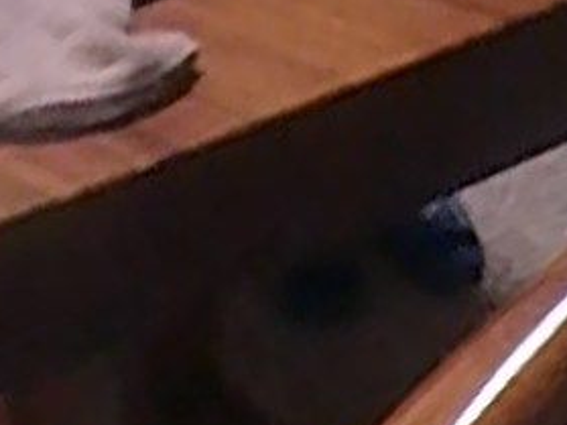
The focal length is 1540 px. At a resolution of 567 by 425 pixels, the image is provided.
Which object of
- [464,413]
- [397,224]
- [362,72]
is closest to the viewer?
[464,413]

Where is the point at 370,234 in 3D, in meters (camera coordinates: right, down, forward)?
(0.067, 0.017, 1.215)

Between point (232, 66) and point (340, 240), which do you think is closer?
point (232, 66)

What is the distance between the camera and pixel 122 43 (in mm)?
532

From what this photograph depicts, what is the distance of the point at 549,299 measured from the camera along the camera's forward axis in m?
0.506

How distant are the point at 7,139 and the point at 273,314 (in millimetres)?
707

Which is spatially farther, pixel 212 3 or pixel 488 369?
pixel 212 3

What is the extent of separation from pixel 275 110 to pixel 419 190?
0.685m

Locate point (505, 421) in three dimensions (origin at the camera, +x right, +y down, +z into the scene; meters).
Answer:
(0.068, 0.065, 0.486)

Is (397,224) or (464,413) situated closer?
(464,413)

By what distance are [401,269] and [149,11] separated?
687mm

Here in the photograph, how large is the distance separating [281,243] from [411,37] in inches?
23.04

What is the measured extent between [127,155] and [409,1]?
0.154 metres

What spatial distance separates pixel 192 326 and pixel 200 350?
0.107 feet

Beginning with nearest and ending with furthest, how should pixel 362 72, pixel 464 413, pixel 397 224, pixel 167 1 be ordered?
pixel 464 413
pixel 362 72
pixel 167 1
pixel 397 224

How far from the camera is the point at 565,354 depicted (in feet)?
1.647

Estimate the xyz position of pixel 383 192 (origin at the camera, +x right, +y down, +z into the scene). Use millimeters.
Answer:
(74, -15, 1186)

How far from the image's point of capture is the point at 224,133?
0.530 metres

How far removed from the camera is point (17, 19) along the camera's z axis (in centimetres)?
55.2

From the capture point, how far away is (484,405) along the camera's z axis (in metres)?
0.485

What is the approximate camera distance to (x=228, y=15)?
613 mm

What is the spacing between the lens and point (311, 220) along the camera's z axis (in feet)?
3.841

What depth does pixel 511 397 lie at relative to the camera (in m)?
0.489
